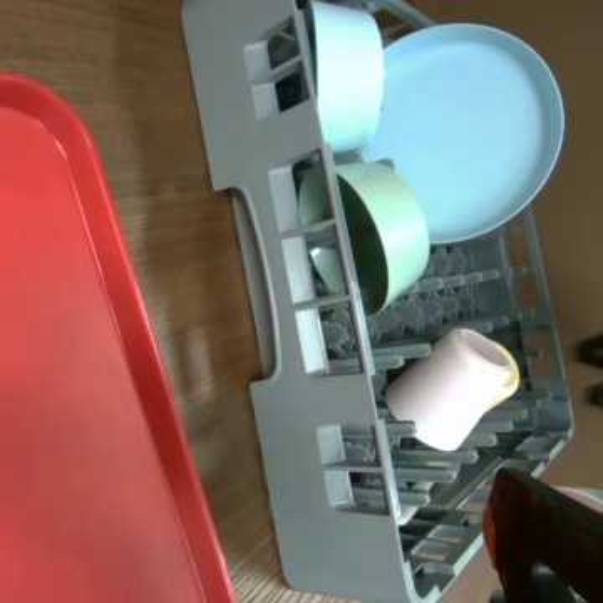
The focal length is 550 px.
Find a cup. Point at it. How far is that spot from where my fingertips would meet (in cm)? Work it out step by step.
Where the fingertips would meet: pixel (223, 494), depth: about 9.5 cm
Cup: pixel (441, 394), depth: about 43.0 cm
Ahead = object depth - fingertip depth = 43.0 - 9.5 = 33.5 cm
Right of the fingertips: about 17.0 cm
Down from the fingertips: about 4.0 cm
Distance = sqrt(ahead^2 + right^2 + down^2) = sqrt(33.5^2 + 17.0^2 + 4.0^2) = 37.8 cm
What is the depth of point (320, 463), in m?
0.379
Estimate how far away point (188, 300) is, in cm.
38.9
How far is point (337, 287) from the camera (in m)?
0.376
